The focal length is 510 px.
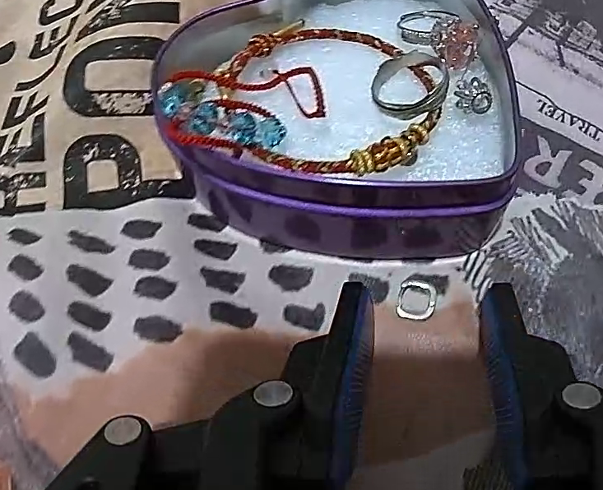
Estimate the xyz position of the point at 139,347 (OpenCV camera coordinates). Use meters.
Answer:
(-0.038, 0.024, 0.111)

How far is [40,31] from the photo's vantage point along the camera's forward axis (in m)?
0.172

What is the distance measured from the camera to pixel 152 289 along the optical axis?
0.399 ft

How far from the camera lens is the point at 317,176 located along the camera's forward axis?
0.110m

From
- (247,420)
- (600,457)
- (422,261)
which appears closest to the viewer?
(600,457)

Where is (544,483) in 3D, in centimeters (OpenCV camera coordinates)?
(3.1, 3.5, 6.0)

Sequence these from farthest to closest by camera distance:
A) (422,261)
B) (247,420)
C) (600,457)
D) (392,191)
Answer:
(422,261)
(392,191)
(247,420)
(600,457)

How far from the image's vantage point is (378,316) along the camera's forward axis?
0.126 metres

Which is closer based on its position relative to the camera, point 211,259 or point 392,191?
point 392,191

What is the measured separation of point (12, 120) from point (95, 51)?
0.122 ft

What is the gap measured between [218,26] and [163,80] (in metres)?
0.026

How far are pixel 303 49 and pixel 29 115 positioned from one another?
93 millimetres

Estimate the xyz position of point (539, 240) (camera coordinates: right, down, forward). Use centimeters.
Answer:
(6.4, 0.0, 12.7)

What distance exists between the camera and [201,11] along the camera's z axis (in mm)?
162

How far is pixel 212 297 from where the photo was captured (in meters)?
0.125

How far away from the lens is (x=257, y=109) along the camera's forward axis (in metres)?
0.128

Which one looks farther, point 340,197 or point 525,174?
point 525,174

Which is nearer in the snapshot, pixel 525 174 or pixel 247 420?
pixel 247 420

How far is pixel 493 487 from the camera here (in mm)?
102

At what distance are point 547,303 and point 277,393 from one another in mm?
77

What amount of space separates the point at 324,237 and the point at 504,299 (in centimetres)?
4.6

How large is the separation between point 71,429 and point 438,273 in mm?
98

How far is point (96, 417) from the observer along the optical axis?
9.8 centimetres
